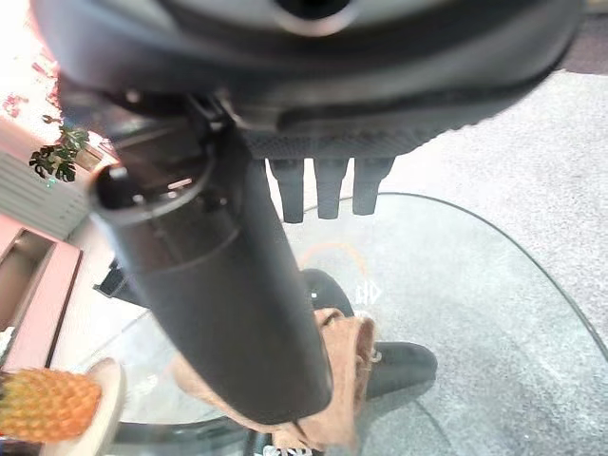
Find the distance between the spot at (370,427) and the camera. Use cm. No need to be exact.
About 53 centimetres from the camera.
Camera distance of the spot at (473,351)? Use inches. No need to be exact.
Approximately 20 inches.
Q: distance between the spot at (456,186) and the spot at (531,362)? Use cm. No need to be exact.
Somewhere around 42 centimetres.
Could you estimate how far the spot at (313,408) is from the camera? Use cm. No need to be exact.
11 centimetres.
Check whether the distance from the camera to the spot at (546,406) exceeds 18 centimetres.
Yes.
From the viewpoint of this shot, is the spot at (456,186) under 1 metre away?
Yes.
